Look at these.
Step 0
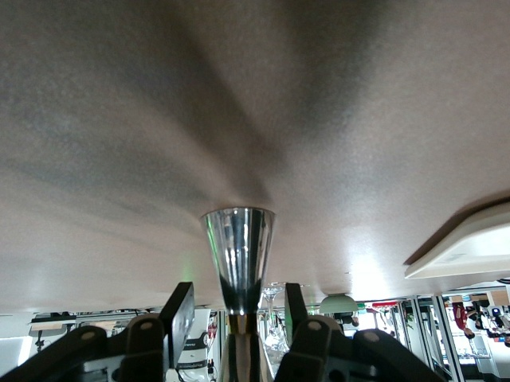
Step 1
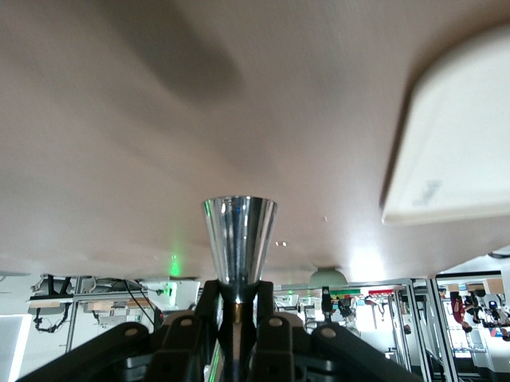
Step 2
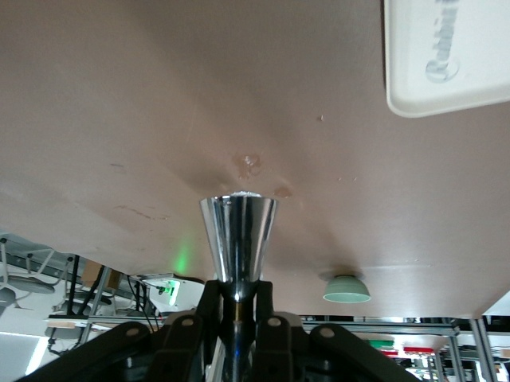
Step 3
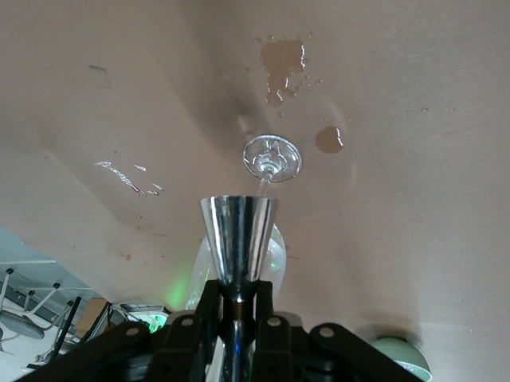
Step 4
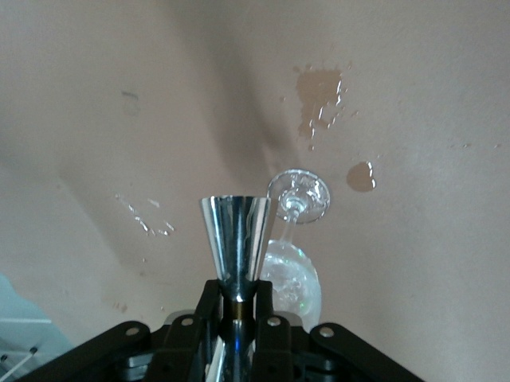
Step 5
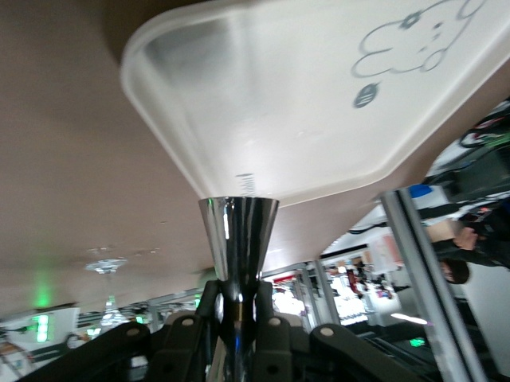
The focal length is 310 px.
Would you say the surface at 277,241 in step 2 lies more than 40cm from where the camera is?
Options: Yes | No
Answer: Yes
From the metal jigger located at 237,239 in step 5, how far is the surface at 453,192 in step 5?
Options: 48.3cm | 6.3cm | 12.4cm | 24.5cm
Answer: 48.3cm
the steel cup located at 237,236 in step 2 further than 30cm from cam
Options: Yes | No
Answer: No
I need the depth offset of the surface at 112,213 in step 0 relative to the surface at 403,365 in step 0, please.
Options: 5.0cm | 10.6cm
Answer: 5.0cm
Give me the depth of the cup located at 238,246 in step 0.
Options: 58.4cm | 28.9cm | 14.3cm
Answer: 14.3cm
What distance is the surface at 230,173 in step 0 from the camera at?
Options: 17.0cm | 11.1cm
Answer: 11.1cm
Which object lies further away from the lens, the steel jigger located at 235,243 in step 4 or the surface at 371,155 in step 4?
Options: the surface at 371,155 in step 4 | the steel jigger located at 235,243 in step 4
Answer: the surface at 371,155 in step 4
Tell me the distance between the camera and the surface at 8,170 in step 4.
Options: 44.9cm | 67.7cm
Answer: 44.9cm
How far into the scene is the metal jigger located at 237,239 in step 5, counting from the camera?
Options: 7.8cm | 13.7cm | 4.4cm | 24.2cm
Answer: 13.7cm
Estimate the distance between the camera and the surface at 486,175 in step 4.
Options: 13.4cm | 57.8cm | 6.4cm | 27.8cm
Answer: 27.8cm
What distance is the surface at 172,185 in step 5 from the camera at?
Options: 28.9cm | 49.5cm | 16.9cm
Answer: 28.9cm
